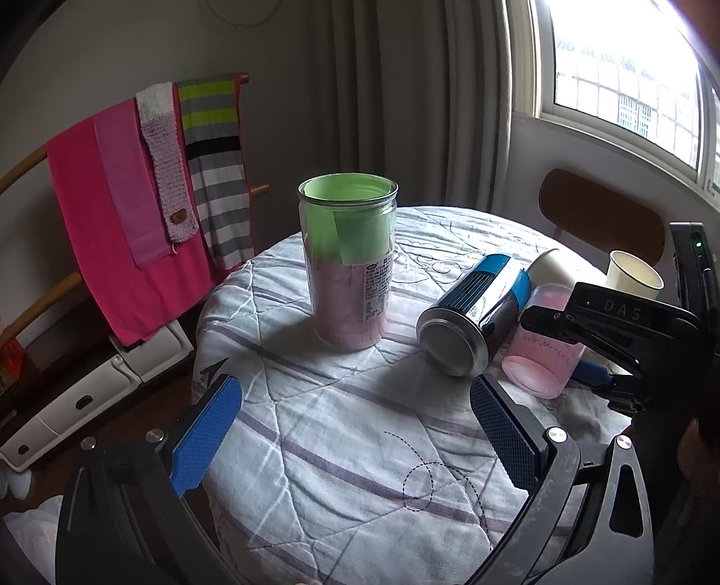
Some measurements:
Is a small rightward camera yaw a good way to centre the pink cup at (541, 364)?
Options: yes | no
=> yes
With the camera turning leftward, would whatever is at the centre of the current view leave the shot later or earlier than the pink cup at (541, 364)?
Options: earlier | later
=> later
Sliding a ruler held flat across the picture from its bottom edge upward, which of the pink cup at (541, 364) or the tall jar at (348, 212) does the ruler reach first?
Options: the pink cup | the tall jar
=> the pink cup
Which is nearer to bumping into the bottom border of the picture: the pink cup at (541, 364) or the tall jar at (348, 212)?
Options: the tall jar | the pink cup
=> the pink cup
